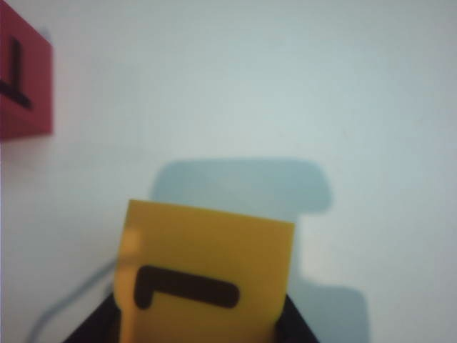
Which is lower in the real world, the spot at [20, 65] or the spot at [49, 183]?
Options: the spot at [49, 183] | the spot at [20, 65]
the spot at [49, 183]
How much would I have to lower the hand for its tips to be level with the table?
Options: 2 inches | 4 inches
2 inches
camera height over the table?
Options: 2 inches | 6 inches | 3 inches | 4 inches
6 inches
